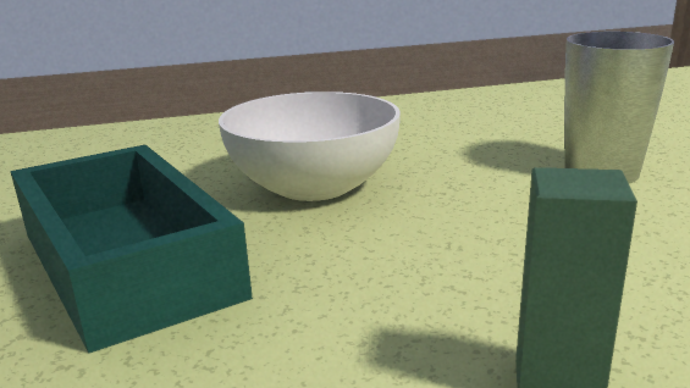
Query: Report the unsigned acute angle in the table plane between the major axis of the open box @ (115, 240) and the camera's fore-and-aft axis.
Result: 31°
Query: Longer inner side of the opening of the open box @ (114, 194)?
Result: 4.5 inches
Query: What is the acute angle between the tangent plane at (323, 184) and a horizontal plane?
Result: 51°
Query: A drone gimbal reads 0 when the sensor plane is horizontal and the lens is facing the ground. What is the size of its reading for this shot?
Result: 68°
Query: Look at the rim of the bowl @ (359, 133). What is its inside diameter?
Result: 3.9 inches
